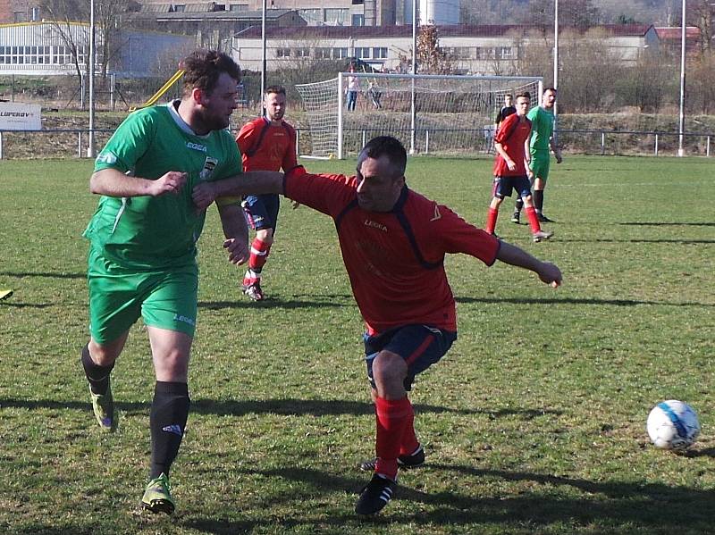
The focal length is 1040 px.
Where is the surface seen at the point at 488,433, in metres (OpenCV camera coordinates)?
(0.67, 0.86, 5.34)

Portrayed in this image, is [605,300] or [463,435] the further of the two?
[605,300]

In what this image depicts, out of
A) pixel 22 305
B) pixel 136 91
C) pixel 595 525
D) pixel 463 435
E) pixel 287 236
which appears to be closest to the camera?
pixel 595 525

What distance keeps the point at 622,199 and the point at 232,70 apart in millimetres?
15813

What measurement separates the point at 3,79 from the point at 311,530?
66807mm

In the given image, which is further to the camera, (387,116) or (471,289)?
(387,116)

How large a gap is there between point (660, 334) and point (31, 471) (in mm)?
4940

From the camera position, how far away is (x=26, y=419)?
18.1 ft

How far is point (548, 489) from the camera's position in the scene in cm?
454

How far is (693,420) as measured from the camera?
5.05 m

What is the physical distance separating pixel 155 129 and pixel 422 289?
1.33 m

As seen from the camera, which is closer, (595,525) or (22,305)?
(595,525)

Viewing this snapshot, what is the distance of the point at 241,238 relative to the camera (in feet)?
15.5

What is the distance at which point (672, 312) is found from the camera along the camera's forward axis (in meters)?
8.72

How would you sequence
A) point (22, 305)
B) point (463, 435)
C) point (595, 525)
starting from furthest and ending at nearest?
point (22, 305) → point (463, 435) → point (595, 525)

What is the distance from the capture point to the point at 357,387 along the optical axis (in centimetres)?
629

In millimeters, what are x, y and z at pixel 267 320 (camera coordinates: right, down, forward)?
(-723, 425, 8344)

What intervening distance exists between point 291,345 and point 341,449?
2397 mm

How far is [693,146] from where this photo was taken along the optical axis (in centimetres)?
4059

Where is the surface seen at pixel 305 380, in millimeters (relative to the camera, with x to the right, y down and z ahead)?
(-323, 702, 6406)

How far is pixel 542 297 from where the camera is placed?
946 cm

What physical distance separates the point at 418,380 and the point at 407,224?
2.30 m

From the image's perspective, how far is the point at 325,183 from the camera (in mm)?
4539
